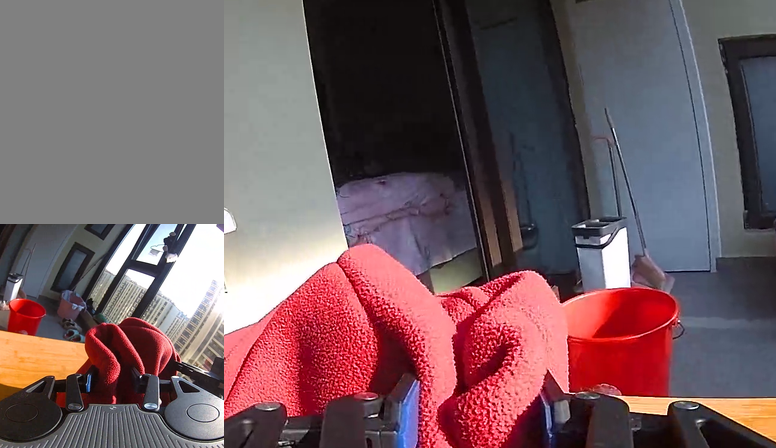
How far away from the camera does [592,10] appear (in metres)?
2.125

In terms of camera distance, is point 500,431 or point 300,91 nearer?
point 500,431

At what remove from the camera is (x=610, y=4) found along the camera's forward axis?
206.8 cm

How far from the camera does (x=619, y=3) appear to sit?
2.047 meters

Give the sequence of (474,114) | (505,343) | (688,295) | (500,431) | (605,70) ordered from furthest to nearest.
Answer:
(605,70) → (688,295) → (474,114) → (505,343) → (500,431)

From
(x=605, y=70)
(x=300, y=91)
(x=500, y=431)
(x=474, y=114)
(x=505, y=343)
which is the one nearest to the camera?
(x=500, y=431)

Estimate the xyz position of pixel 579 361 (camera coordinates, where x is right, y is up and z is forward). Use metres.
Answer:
(0.191, -0.321, 1.017)

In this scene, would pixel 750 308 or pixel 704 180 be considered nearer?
pixel 750 308

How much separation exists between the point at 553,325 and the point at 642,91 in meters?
2.206

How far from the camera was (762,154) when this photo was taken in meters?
1.917

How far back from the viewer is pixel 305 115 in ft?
2.797

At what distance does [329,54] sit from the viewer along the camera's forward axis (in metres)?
1.686

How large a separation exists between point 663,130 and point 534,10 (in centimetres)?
92.1

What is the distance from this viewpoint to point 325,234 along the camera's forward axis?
34.59 inches

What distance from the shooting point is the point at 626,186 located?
2.115 meters

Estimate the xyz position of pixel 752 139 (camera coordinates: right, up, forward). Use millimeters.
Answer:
(1228, 437, 1924)

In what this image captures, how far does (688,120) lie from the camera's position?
2041mm

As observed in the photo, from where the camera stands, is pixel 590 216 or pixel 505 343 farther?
pixel 590 216

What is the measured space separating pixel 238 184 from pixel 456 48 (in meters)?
1.035

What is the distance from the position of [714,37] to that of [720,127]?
1.491 ft

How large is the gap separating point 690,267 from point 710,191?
0.406 m

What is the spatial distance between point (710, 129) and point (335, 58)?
5.705ft

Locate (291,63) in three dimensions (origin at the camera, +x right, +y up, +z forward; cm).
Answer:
(-42.3, 34.5, 82.4)
